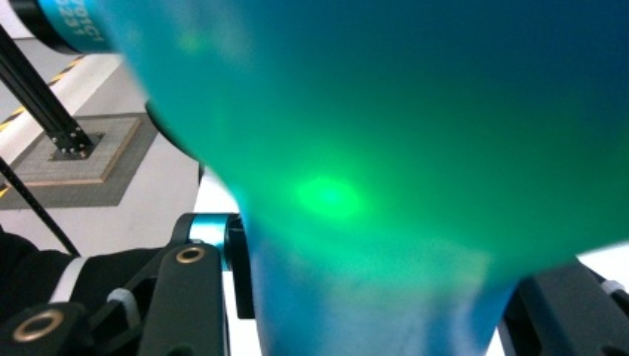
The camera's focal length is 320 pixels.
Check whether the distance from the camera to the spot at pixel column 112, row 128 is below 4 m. yep
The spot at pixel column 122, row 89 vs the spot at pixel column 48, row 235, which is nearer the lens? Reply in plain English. Of the spot at pixel column 48, row 235 and the spot at pixel column 122, row 89, the one nearer the lens is the spot at pixel column 48, row 235.
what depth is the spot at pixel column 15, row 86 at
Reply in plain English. The spot at pixel column 15, row 86 is at a depth of 1.38 m.
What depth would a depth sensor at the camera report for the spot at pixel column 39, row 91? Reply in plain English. The distance from the camera to the spot at pixel column 39, row 91 is 1.44 m.
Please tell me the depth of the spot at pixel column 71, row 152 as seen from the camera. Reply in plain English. From the lens, the spot at pixel column 71, row 152 is about 1.62 m away.
